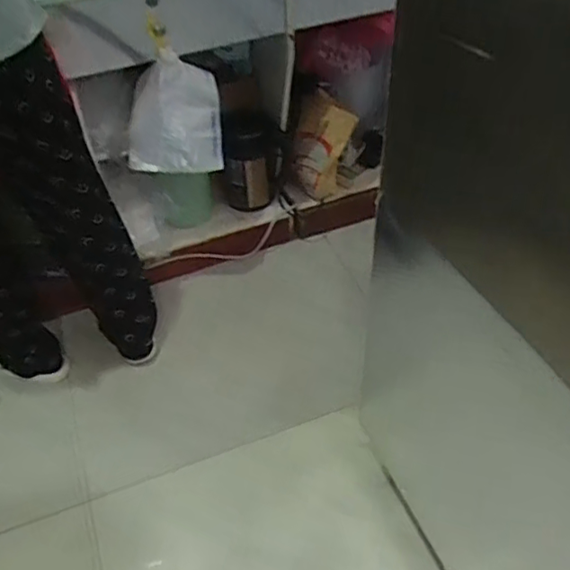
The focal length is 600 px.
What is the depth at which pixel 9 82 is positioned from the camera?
1.021 meters

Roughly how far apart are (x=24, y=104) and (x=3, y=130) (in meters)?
0.085

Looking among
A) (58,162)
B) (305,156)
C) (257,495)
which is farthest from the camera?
(305,156)

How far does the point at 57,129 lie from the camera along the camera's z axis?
1.106 meters

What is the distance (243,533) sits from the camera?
4.017 ft

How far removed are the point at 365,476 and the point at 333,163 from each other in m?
0.946

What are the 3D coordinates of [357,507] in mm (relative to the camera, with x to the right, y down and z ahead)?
(152, 468, 1257)

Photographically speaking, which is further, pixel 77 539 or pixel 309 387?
pixel 309 387

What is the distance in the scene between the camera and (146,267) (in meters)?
1.726

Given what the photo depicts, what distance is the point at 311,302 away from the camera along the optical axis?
1533 mm

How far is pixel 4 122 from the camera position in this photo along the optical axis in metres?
1.084

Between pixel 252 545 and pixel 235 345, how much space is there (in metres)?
0.485

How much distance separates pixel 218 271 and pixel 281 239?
0.291 metres

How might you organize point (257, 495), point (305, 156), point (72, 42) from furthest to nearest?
point (305, 156) > point (72, 42) > point (257, 495)

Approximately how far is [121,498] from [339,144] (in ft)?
3.685

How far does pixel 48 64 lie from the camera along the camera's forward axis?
104.8 centimetres

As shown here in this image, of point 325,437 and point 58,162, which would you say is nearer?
point 58,162

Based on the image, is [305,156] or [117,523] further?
[305,156]

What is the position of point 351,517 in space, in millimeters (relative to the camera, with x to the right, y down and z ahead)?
(140, 485, 1247)

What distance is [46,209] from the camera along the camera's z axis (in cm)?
126.6

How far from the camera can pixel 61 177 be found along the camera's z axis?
45.57 inches

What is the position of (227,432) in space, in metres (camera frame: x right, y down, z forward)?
(-0.147, 0.380, 1.536)

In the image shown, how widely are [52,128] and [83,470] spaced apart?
0.838 meters
